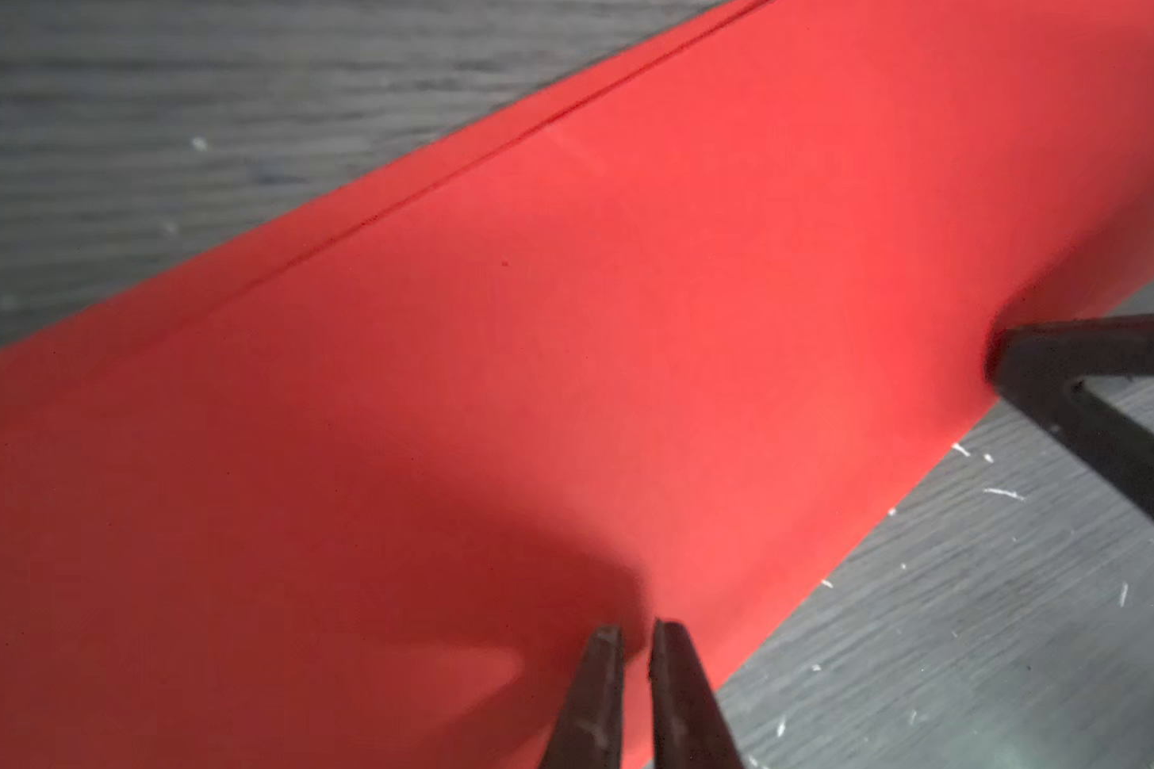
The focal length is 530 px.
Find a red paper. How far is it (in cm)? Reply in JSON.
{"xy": [251, 540], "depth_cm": 6.7}
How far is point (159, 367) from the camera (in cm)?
6.1
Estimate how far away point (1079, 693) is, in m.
0.189
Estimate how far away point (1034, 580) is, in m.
0.162
